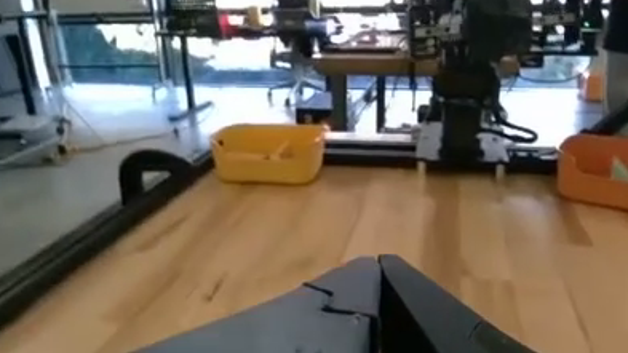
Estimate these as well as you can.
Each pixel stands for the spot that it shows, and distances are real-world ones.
Q1. How far does the spot at pixel (x=502, y=206) sit from the spot at pixel (x=614, y=101)?
A1. About 1.9 meters.

Q2. the spot at pixel (x=614, y=101) vs the spot at pixel (x=13, y=18), which is further away
A2. The spot at pixel (x=13, y=18).

Q3. Work out how far the spot at pixel (x=8, y=40) is from the camera's viewpoint.
A3. About 3.9 meters.

Q4. So how much further back is the spot at pixel (x=79, y=146) than the spot at pixel (x=483, y=24), then?
A4. About 3.3 meters.

Q5. How far away from the viewer does the spot at pixel (x=467, y=189) sit?
A5. About 0.7 meters.

Q6. Distance of the spot at pixel (x=502, y=206) from the lens?
A6. About 0.6 meters.

Q7. The spot at pixel (x=483, y=24) and the spot at pixel (x=8, y=40): distance?
A7. About 4.2 meters.

